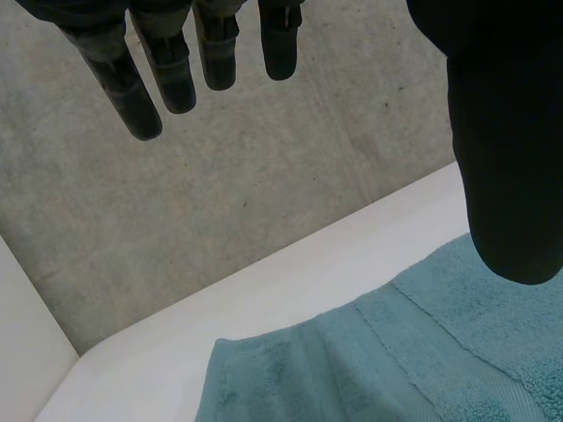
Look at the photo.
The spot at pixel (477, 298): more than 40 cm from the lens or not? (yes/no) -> No.
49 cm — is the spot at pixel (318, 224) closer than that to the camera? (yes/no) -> No.
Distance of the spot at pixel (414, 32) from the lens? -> I'd say 69 cm.
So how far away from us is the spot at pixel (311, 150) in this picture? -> Roughly 67 cm from the viewpoint.
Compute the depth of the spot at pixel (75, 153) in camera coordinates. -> Close to 61 cm.
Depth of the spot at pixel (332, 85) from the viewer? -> Close to 67 cm.
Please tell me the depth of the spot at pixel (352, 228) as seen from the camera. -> 60 cm or so.
